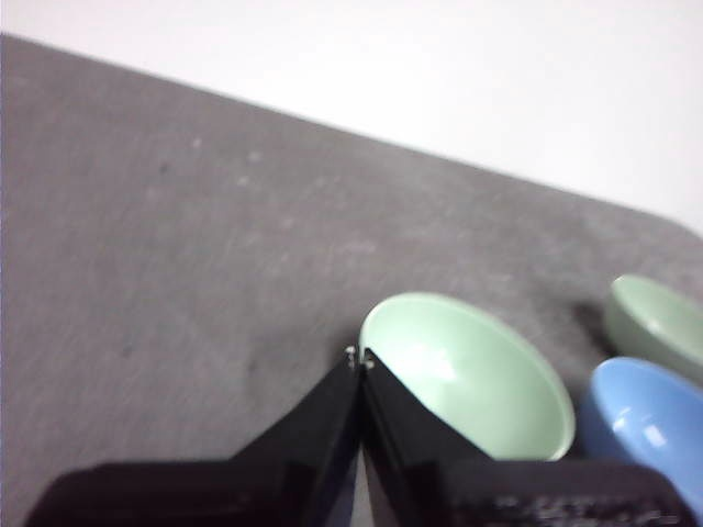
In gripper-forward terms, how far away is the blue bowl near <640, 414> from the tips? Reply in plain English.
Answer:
Estimated 21.3 cm.
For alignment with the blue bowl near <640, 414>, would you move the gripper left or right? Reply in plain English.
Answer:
Right for the blue bowl near <640, 414>.
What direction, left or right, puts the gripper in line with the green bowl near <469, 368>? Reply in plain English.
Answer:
For the green bowl near <469, 368>, it's right.
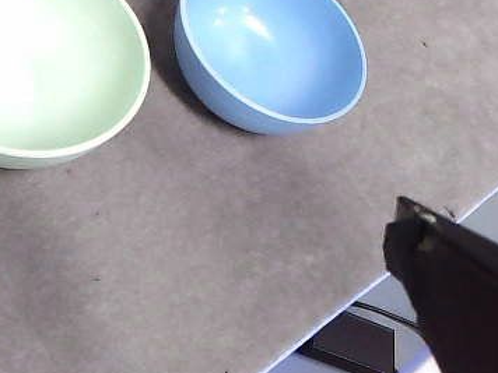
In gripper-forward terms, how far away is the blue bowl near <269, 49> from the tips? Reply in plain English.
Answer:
Estimated 33.2 cm.
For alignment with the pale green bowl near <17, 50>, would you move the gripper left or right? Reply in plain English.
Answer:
Left for the pale green bowl near <17, 50>.
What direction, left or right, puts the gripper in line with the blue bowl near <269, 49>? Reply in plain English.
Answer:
For the blue bowl near <269, 49>, it's right.
